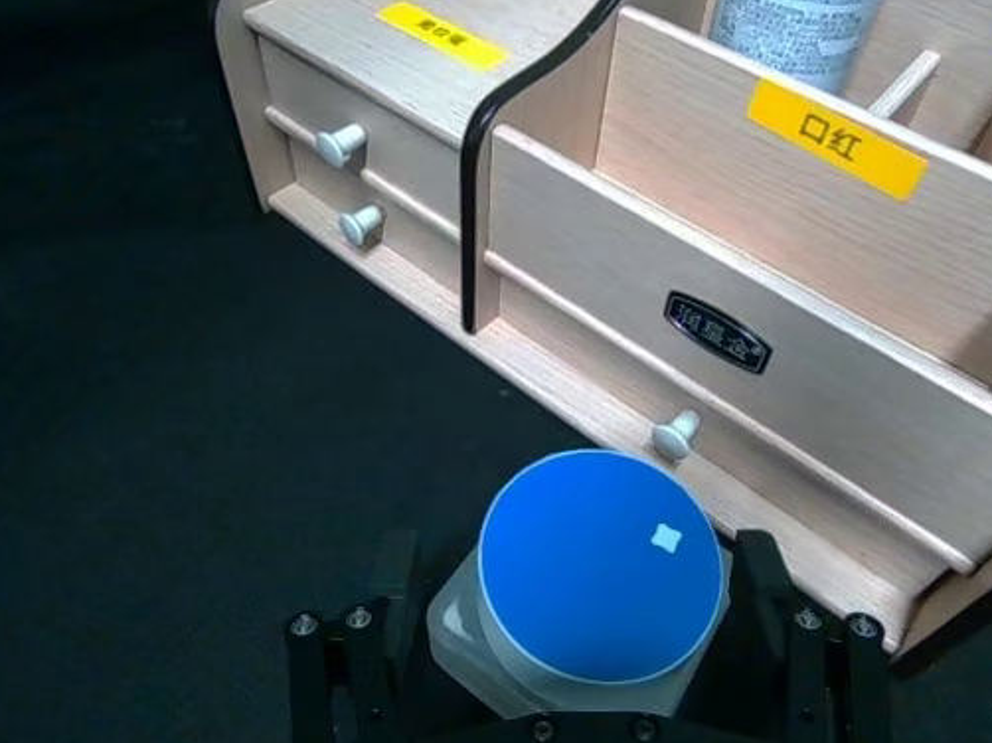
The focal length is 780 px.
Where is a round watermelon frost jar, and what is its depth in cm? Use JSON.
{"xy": [603, 568], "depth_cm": 16.9}
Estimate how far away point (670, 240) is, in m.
0.190
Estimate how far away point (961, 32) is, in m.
0.229
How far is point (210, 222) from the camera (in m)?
0.306
